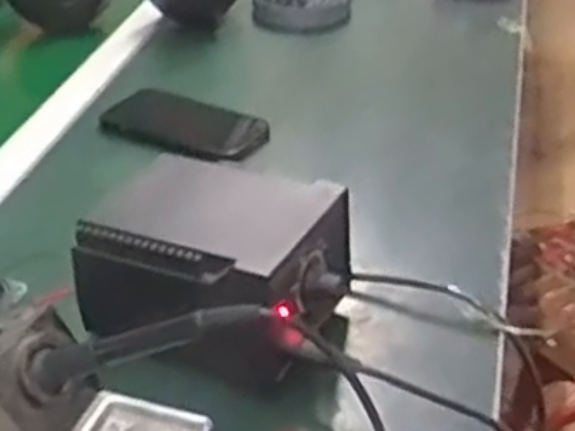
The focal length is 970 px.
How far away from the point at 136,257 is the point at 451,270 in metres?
0.500

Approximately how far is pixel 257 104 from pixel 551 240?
37.7cm

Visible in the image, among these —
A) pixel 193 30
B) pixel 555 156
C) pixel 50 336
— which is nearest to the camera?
pixel 50 336

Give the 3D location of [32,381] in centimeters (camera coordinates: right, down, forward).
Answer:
(-13.3, 8.6, 49.7)

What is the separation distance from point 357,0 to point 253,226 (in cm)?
92.7

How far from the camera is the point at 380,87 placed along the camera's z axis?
1070 millimetres

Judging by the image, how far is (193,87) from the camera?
3.485 ft

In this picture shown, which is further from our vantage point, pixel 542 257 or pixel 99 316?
pixel 542 257

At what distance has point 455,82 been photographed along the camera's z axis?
124.0 centimetres

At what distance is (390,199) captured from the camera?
3.453ft

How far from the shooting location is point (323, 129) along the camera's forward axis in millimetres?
1075

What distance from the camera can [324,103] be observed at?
107.7 cm

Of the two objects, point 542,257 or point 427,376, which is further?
point 542,257

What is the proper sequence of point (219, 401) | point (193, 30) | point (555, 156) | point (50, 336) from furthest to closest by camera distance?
point (555, 156) → point (193, 30) → point (219, 401) → point (50, 336)

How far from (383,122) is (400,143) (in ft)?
0.100

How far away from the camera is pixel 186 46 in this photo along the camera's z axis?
1.065 m

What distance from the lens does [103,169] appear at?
76.1 centimetres

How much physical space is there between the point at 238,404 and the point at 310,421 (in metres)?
0.044

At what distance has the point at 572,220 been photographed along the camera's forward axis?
119.3cm

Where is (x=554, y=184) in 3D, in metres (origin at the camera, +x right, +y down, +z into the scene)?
(0.602, -0.068, 2.221)

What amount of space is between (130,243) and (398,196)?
1.695 ft

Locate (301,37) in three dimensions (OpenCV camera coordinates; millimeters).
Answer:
(15, -195, 1077)

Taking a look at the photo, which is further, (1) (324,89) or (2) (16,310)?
(1) (324,89)
